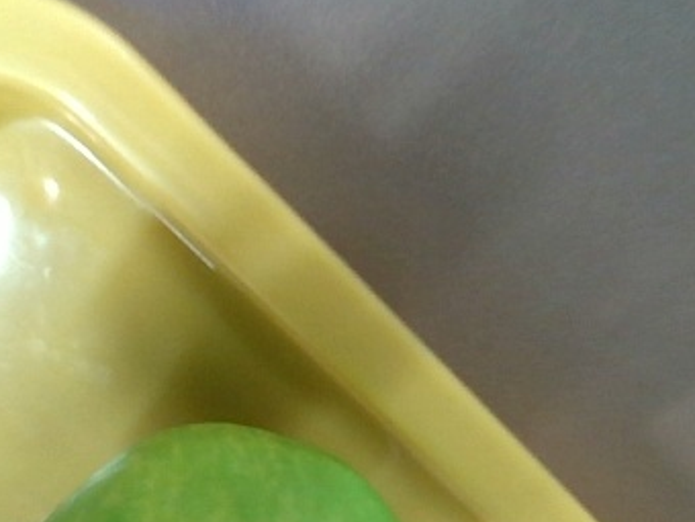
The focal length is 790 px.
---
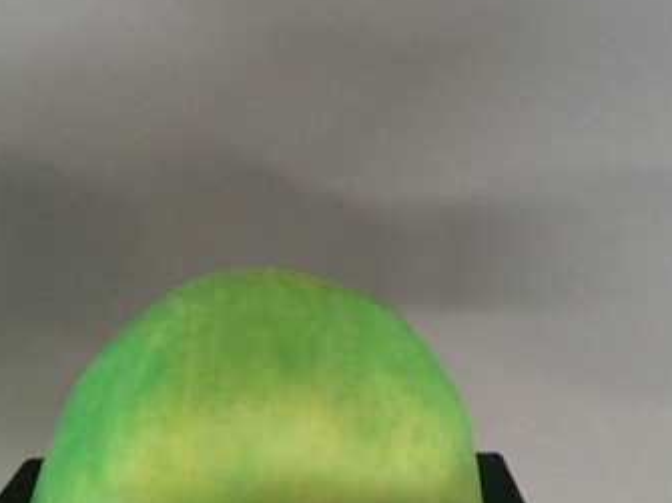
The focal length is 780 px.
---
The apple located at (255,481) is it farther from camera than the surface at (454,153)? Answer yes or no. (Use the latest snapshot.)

no

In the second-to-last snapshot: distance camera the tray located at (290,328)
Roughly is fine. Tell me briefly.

About 134 millimeters from the camera.

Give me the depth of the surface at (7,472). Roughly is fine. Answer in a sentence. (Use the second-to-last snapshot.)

It's 170 millimeters away.

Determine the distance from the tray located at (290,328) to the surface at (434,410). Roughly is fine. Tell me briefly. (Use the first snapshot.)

Roughly 29 millimeters.

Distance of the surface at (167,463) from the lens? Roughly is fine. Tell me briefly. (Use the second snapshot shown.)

107 millimeters from the camera.

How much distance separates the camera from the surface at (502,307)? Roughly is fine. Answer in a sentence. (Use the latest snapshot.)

The camera is 237 millimeters from the surface at (502,307).

